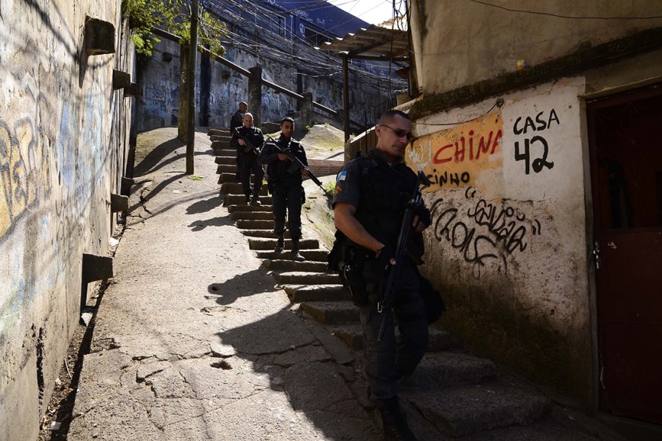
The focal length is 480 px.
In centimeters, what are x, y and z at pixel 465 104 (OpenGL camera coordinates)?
(125, 108, -444)

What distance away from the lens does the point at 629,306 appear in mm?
3221

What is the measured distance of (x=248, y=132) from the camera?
8.34 m

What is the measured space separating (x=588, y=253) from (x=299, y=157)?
368 cm

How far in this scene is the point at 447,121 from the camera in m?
4.64

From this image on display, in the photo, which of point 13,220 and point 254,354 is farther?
point 254,354

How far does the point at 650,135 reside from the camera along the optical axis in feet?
11.3

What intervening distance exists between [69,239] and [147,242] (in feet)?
8.94

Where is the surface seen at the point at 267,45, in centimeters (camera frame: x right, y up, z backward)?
(-306, 839, -2284)

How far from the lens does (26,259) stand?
247 centimetres

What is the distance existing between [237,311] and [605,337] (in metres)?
3.00

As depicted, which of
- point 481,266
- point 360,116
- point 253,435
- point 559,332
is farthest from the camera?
point 360,116

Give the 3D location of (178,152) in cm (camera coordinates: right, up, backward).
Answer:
(-368, 164, -1152)

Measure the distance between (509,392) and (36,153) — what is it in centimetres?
347

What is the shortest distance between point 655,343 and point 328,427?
86.2 inches

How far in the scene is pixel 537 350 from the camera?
3680mm

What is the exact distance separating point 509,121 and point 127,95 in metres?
6.20

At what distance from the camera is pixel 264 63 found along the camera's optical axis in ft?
72.3

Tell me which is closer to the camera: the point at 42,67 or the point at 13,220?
the point at 13,220

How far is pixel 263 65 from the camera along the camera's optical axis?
22.0 m

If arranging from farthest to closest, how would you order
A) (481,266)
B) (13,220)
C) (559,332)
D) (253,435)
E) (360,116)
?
1. (360,116)
2. (481,266)
3. (559,332)
4. (253,435)
5. (13,220)

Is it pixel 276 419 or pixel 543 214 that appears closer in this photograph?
pixel 276 419

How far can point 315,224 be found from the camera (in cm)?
864
